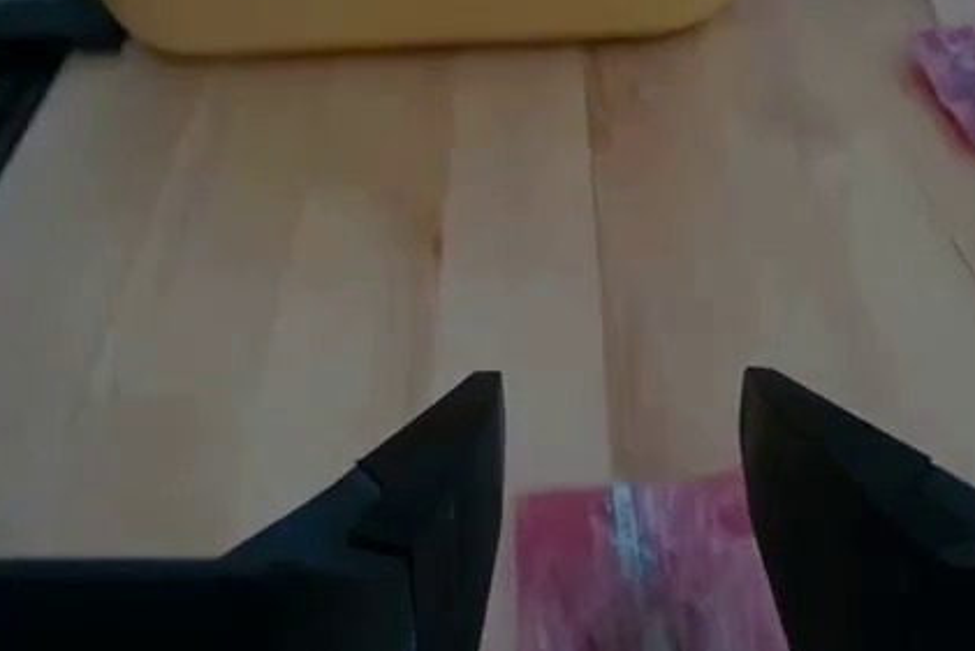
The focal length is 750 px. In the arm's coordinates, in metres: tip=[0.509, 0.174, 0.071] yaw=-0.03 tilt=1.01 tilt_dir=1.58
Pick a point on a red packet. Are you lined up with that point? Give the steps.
Red packet: at (644, 584)
Spot straight below the gripper: (600, 557)
Error right in the image ≈ 0.010 m
Error up in the image ≈ -0.007 m
Image right, in the arm's axes = (cos(yaw), sin(yaw)) = (cos(-0.03), sin(-0.03)) = (1.000, -0.030)
Image up, in the arm's axes = (-sin(yaw), cos(yaw)) = (0.030, 1.000)
Move = error right × image right + error up × image up = 0.010 × (1.000, -0.030) + (-0.007) × (0.030, 1.000) = (0.010, -0.007) m
New position = tip + move = (0.509, 0.174) + (0.010, -0.007) = (0.519, 0.167) m
Length of the move = √(0.010² + (-0.007)²) = 0.012 m
Lined up (within 0.02 m)? 0.012 < 0.02, so yes
